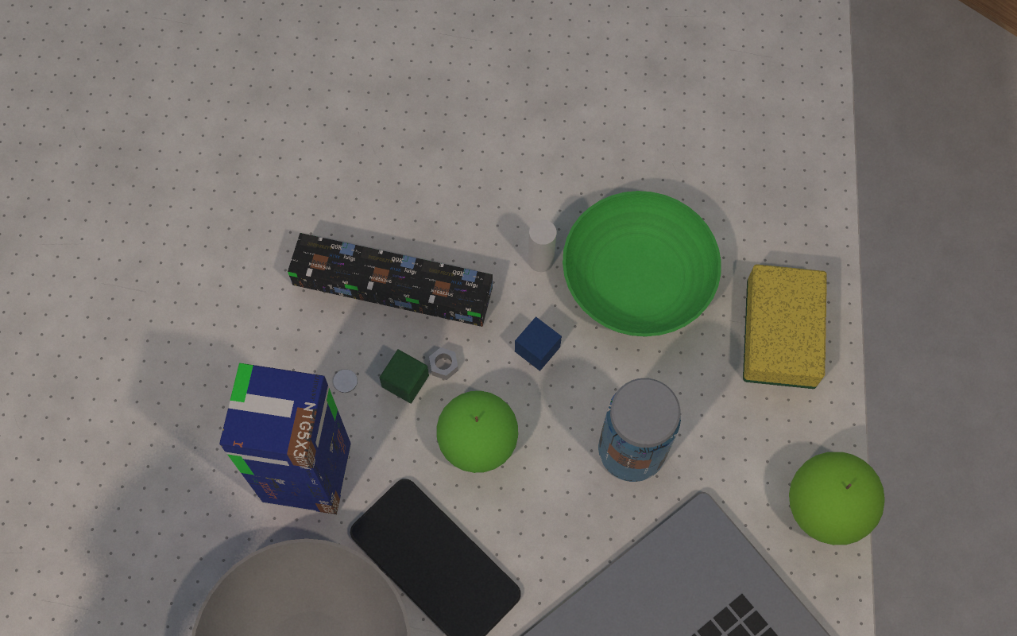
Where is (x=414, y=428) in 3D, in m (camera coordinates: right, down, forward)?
(-0.090, 0.105, 1.241)

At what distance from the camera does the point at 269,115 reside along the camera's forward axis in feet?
4.470

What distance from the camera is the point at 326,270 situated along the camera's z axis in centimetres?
126.0

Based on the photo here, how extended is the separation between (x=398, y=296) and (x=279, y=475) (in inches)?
9.32

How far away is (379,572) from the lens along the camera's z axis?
3.719 ft

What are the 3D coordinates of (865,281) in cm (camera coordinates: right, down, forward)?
(55.2, -5.6, 200.9)

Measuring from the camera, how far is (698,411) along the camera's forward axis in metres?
1.249

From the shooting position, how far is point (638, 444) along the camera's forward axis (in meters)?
1.108

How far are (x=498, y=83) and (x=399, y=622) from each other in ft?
1.887

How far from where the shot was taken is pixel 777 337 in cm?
123.6

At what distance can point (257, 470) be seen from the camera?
1.089 metres

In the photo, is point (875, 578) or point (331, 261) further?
point (875, 578)

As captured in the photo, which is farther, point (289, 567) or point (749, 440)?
point (749, 440)

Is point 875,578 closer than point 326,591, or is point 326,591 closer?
point 326,591

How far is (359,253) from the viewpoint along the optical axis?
1267mm

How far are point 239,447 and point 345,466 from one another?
0.673ft

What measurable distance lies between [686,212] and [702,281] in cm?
7.0
